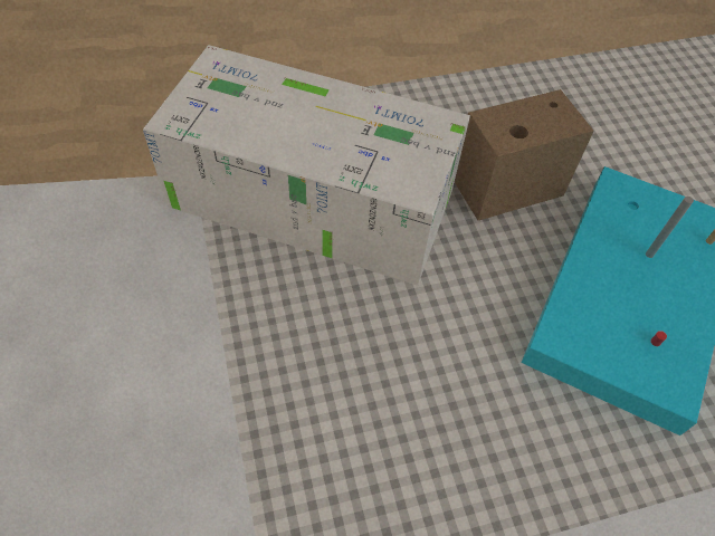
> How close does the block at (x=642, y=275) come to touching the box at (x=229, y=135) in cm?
9.3 centimeters
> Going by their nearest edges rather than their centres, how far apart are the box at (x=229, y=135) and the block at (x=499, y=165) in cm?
0.7 centimeters
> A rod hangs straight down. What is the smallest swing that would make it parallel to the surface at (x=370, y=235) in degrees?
0°
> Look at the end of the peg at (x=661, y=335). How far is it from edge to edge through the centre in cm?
0.7 centimeters
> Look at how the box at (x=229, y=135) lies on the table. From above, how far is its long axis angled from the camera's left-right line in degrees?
20°
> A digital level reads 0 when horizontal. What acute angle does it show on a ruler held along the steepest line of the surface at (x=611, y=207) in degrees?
0°
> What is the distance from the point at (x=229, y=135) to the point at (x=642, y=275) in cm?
32.1 centimeters
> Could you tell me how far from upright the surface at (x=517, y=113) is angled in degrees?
90°
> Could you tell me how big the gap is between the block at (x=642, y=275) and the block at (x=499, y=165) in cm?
2.0 centimeters
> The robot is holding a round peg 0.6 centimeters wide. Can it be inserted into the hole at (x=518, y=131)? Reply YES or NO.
YES
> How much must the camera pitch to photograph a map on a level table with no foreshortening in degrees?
34°
